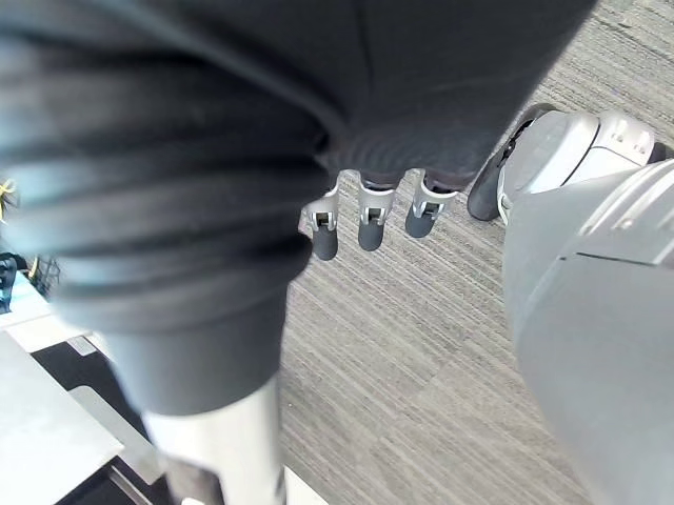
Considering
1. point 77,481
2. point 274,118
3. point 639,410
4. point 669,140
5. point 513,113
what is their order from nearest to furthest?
point 274,118, point 513,113, point 639,410, point 669,140, point 77,481

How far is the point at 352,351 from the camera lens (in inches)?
28.76

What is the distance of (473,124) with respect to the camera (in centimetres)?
7.8

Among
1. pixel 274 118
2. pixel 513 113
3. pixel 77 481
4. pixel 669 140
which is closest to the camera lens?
pixel 274 118

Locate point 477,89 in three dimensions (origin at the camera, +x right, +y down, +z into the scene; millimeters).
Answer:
(32, -38, 68)

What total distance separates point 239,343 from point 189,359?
0.033ft

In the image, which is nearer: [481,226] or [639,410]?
[639,410]

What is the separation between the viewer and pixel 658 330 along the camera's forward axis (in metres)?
0.104

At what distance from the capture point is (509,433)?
636mm

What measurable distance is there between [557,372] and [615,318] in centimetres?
3.4

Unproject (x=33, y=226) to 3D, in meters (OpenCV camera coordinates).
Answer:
(-0.049, -0.007, 0.053)

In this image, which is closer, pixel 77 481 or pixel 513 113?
pixel 513 113

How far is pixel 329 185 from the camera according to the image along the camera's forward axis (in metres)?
0.078

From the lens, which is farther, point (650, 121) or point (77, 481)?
point (77, 481)

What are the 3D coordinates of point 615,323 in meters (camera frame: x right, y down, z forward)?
(0.110, 0.022, 0.121)

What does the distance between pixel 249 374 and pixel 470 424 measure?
738 mm

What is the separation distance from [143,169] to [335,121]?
37 mm

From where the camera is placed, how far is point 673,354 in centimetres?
9.8

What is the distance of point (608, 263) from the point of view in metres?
0.137

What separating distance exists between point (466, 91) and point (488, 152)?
0.104 ft

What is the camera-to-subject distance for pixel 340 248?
66.3 centimetres

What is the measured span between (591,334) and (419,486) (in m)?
0.820

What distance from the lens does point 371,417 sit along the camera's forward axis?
2.511 ft
